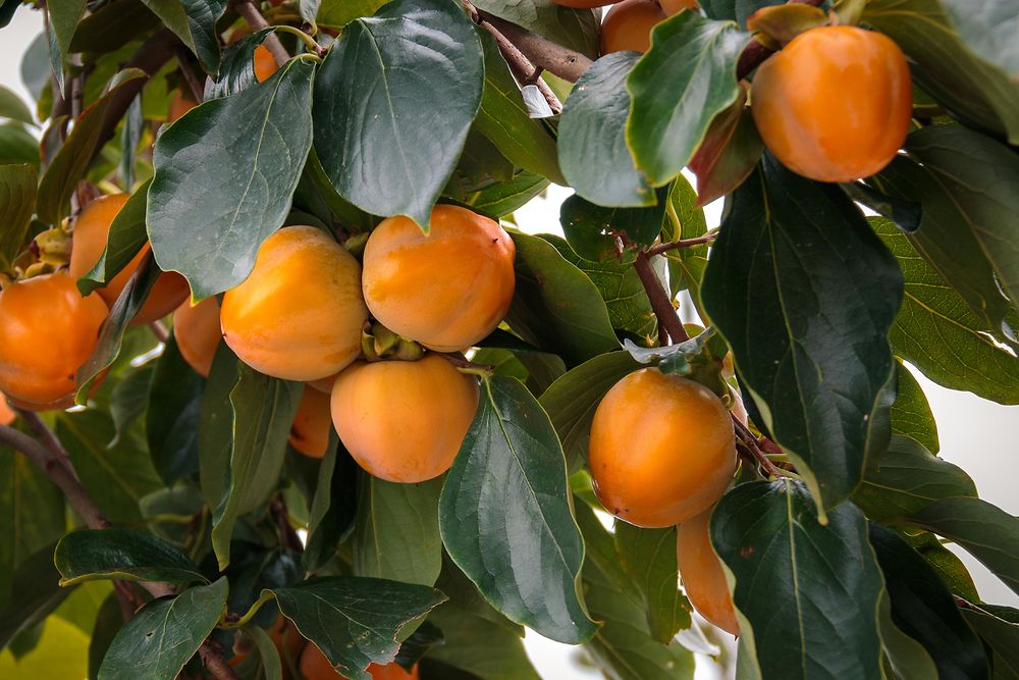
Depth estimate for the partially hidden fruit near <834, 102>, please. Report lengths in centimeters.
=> 62 cm.
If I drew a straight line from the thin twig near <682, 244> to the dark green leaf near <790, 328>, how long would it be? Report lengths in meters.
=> 0.14 m.
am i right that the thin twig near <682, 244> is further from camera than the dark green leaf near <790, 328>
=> Yes.
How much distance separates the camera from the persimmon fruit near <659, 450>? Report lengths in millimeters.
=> 715 mm.
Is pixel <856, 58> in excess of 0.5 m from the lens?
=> Yes.
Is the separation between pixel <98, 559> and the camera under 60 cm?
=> No.
